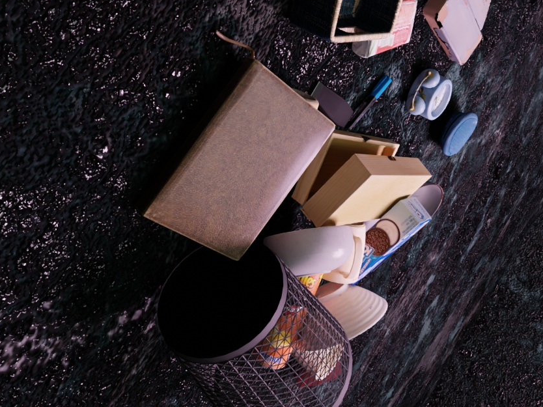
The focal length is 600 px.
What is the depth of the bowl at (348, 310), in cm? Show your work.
Edge pixels: (327, 282), (365, 331)
True size parallel to the image plane ~ 11.0 cm
Apparent size = sqrt((365 - 327)**2 + (331 - 282)**2) = 62 px
Depth = focal length * true size / apparent size = 600 * 11.0 / 62 = 106.5 cm
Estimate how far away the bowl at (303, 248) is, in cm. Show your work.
Edge pixels: (264, 244), (352, 233)
True size parallel to the image plane ~ 13.4 cm
Apparent size = sqrt((352 - 264)**2 + (244 - 233)**2) = 89 px
Depth = focal length * true size / apparent size = 600 * 13.4 / 89 = 90.3 cm
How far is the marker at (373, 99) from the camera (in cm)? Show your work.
Edge pixels: (389, 76), (346, 128)
True size parallel to the image plane ~ 10.8 cm
Apparent size = sqrt((389 - 346)**2 + (128 - 76)**2) = 67 px
Depth = focal length * true size / apparent size = 600 * 10.8 / 67 = 96.7 cm
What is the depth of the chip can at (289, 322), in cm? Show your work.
Edge pixels: (318, 275), (265, 367)
True size parallel to the image plane ~ 17.9 cm
Apparent size = sqrt((318 - 265)**2 + (367 - 275)**2) = 106 px
Depth = focal length * true size / apparent size = 600 * 17.9 / 106 = 101.3 cm
